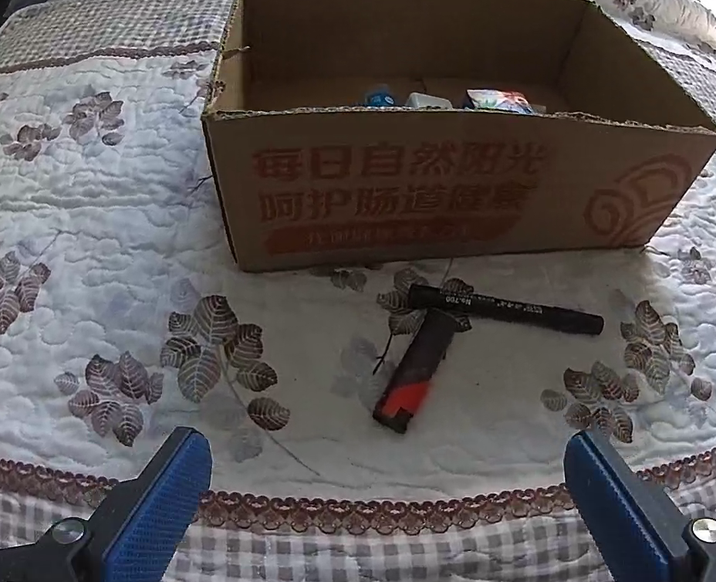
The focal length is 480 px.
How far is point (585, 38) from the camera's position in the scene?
375 millimetres

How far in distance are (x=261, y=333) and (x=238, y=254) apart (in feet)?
0.166

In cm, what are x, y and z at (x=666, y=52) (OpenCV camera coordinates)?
(48.0, -38.2, 56.4)

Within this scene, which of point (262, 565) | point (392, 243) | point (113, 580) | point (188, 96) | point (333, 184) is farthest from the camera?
point (188, 96)

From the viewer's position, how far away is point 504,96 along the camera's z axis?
0.349 metres

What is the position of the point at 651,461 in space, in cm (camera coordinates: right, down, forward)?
(18.4, 10.7, 24.4)

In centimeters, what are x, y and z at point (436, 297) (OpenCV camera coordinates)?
(4.8, 0.4, 28.8)

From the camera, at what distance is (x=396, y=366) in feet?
0.894

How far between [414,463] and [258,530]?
9.1 centimetres

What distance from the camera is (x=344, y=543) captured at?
212mm

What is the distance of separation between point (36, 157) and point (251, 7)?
0.753ft

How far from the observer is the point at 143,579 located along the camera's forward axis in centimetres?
7.6

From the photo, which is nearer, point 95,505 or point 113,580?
point 113,580

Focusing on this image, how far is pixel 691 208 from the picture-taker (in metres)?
0.376

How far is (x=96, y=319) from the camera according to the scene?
0.270 metres

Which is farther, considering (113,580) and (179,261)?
(179,261)

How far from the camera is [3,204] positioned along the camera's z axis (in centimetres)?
31.2

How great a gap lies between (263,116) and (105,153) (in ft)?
0.761

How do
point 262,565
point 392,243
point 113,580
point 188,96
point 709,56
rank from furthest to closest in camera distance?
point 709,56, point 188,96, point 392,243, point 262,565, point 113,580

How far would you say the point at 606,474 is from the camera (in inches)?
3.61

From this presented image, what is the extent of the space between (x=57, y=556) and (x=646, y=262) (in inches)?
15.65

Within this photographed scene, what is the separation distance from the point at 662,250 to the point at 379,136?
0.908 feet

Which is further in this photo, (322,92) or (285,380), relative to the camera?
(322,92)
